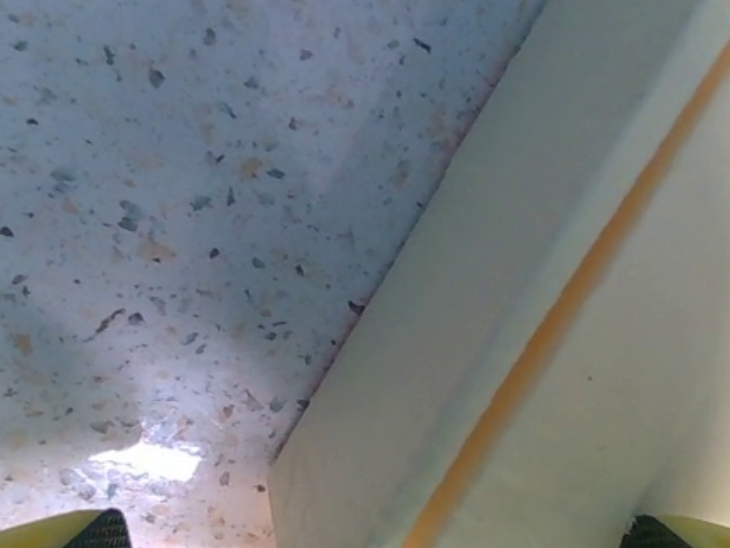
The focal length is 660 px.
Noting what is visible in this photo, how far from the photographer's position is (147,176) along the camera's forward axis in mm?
99

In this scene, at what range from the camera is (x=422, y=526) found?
82 millimetres

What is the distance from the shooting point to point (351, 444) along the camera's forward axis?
96mm

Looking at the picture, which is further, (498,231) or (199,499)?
(199,499)

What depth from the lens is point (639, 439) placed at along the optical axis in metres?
0.087

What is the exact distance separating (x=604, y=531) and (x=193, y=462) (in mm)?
68

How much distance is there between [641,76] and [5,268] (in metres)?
0.090

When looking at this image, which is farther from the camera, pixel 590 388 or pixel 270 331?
pixel 270 331

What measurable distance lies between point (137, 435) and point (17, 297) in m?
0.030

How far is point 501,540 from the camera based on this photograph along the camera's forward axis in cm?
8.4

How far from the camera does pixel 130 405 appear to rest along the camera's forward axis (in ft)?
0.353

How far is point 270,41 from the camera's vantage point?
0.099m

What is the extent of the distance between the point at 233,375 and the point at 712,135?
0.259 feet

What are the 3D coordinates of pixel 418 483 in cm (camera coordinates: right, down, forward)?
(0.7, 2.6, 8.0)

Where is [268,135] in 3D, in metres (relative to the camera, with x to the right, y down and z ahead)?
(-0.015, -0.021, 0.102)

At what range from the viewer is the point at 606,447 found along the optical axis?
0.085 meters

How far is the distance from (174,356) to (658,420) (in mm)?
74

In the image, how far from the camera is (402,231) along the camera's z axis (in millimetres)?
113

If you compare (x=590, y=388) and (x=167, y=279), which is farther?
(x=167, y=279)

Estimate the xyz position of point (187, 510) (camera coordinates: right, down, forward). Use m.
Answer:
(-0.032, 0.042, 0.115)

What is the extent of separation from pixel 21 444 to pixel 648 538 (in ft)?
0.313
